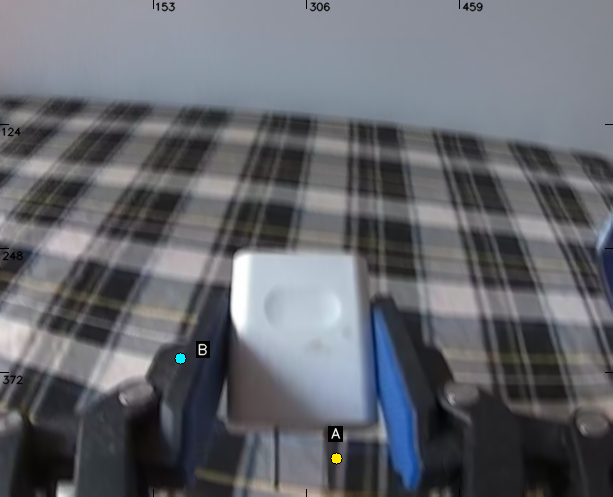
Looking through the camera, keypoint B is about 91 millimeters away.
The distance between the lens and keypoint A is 152 millimeters.
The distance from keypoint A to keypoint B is 90 millimeters.
